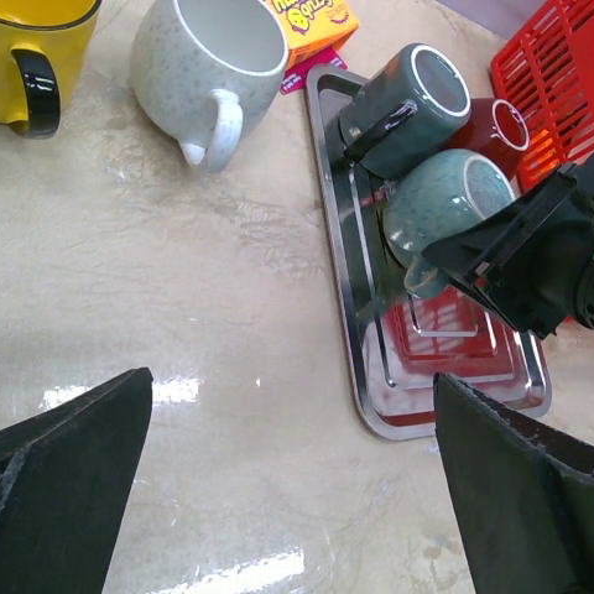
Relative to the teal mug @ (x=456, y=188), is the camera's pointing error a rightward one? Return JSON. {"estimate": "no"}
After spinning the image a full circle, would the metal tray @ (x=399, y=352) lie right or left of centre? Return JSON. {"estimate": "right"}
